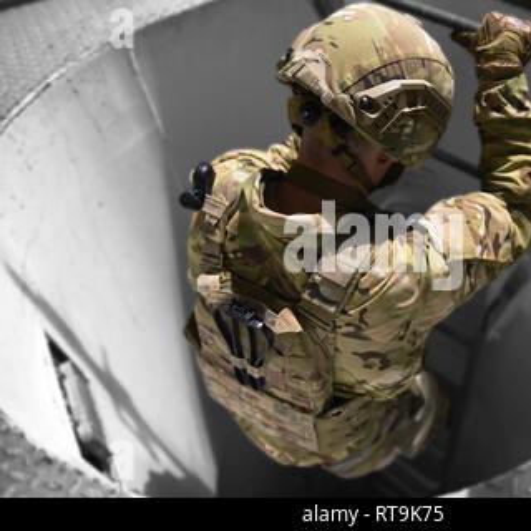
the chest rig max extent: 0.50 m
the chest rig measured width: 0.29 m
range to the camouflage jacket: 1.43 m
